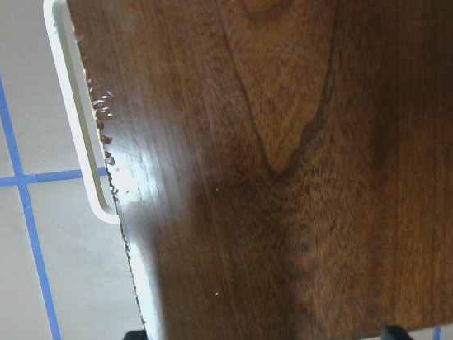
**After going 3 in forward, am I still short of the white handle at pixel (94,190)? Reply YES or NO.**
YES.

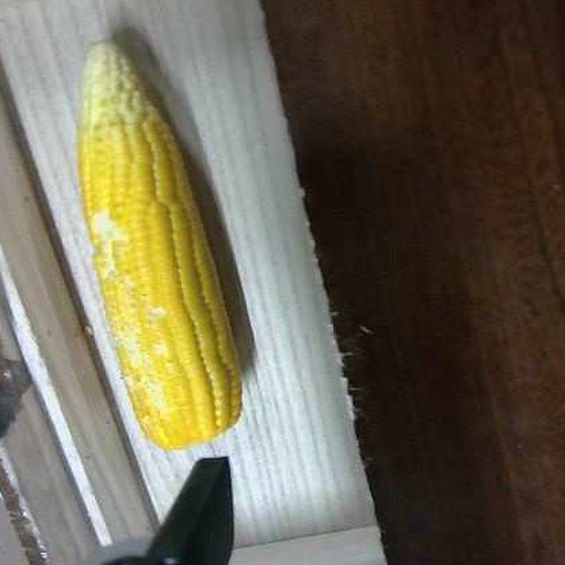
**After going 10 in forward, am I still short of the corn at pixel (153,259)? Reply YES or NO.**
NO.

